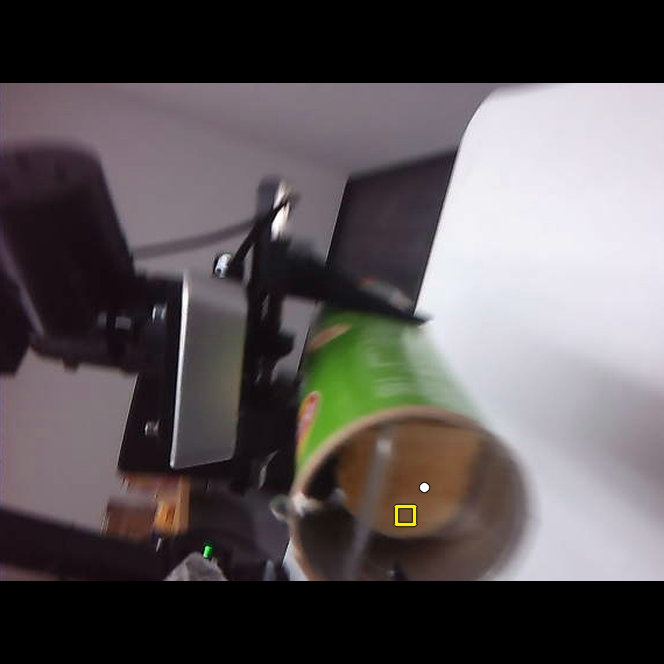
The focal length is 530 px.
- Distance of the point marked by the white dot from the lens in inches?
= 6.5
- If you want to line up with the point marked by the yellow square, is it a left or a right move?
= right
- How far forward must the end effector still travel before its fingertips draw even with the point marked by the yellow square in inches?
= 2.2
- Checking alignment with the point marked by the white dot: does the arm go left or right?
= right
